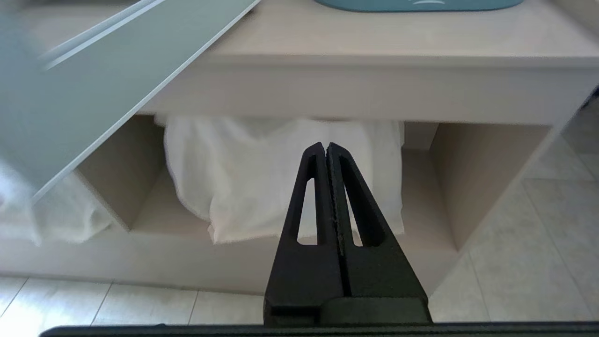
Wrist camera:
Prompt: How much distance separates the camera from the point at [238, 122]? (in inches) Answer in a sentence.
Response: That's 23.7 inches.

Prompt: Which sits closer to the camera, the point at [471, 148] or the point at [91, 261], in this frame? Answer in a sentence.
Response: Pretty sure it's the point at [471, 148].

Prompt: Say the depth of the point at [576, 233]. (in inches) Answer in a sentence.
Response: It's about 45.3 inches away.

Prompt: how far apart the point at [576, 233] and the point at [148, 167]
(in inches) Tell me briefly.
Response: Estimated: 60.2 inches.

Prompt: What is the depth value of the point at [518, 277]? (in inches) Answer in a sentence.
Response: Its depth is about 42.0 inches.

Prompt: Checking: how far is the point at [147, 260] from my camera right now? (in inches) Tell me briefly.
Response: Roughly 35.3 inches from the viewpoint.

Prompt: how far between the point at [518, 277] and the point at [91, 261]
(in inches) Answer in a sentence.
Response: It's about 56.5 inches.

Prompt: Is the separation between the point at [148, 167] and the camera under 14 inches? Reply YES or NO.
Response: NO

